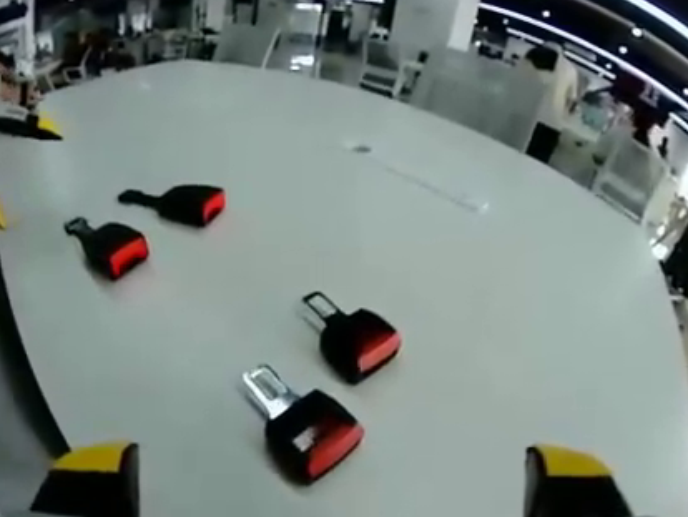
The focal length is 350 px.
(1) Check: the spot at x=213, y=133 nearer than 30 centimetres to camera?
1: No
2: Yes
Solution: 1: No
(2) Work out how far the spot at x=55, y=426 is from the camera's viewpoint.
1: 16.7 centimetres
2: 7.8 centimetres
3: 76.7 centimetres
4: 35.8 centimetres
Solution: 1: 16.7 centimetres
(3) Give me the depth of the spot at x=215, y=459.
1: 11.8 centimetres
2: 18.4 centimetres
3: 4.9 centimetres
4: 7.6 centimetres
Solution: 2: 18.4 centimetres
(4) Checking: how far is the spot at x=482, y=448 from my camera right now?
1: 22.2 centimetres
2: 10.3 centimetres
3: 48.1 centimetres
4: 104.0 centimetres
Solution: 1: 22.2 centimetres
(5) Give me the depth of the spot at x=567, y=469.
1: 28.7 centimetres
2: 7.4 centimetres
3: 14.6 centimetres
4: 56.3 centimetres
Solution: 2: 7.4 centimetres
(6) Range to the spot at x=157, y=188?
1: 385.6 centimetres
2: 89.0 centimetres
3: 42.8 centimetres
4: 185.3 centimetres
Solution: 3: 42.8 centimetres
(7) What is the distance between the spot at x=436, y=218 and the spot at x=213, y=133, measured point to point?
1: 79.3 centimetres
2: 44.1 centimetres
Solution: 2: 44.1 centimetres
